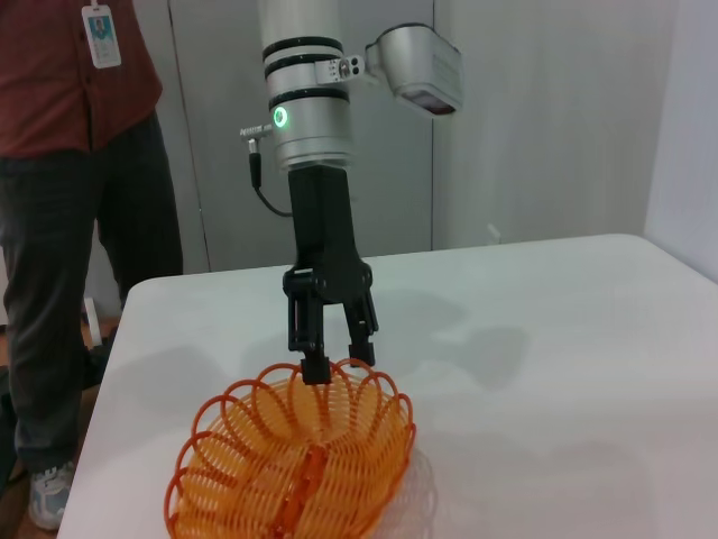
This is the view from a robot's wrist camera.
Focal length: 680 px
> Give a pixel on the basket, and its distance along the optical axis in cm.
(297, 459), 46.0 centimeters
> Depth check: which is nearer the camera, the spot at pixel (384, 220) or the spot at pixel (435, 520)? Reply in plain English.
It looks like the spot at pixel (435, 520) is nearer.
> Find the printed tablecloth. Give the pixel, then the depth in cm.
I'd need a view that shows the printed tablecloth, and this one doesn't.
